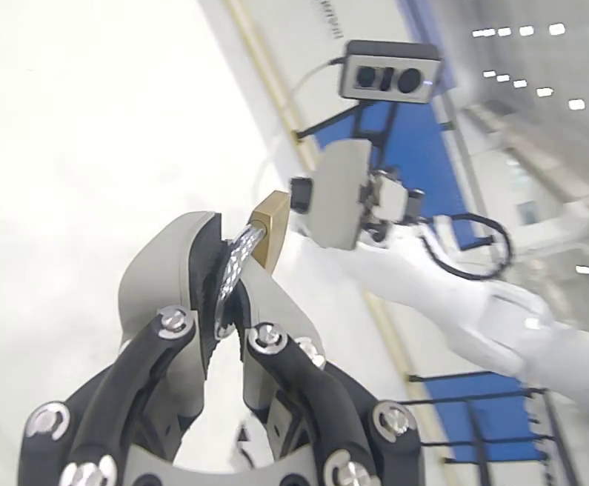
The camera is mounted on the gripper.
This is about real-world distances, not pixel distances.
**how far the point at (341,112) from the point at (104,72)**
107.0 inches.

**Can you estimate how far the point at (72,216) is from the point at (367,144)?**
8.5 inches.

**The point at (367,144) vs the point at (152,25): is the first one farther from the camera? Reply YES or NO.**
NO.

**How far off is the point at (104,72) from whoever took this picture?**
12.5 inches.

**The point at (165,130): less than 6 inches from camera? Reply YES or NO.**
NO.

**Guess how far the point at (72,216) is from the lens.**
9.8 inches.

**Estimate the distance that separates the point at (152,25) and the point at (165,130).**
5.9 inches.

